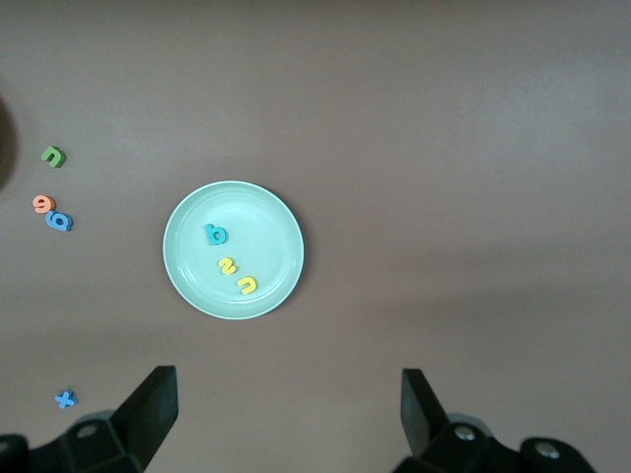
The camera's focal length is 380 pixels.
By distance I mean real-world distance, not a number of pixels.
(1) Distance between the spot at pixel (291, 335) and the spot at pixel (183, 246) please
Reply in plain English.
Solution: Straight-line distance, the spot at pixel (291, 335) to the spot at pixel (183, 246): 0.207 metres.
(2) The spot at pixel (183, 246) is how far from the camera? Use a full sentence.
Solution: The distance between the lens and the spot at pixel (183, 246) is 0.549 metres.
(3) Need depth of the spot at pixel (583, 389) from the camera. Use a full sentence.
Solution: The z-distance from the camera to the spot at pixel (583, 389) is 0.594 metres.
(4) Please compare the spot at pixel (473, 431) and the spot at pixel (340, 145) and say which is nearer to the camera. Use a full sentence.
Solution: Looking at the spot at pixel (473, 431) and the spot at pixel (340, 145), what sits nearer the lens is the spot at pixel (473, 431).
(5) The spot at pixel (612, 180) is how far from the camera? Use a full sentence.
Solution: In camera coordinates, the spot at pixel (612, 180) has a depth of 0.547 metres.
(6) Can you estimate how far the spot at pixel (612, 180) is from the spot at pixel (27, 429)? Use a full sentence.
Solution: The distance from the spot at pixel (27, 429) to the spot at pixel (612, 180) is 0.974 metres.
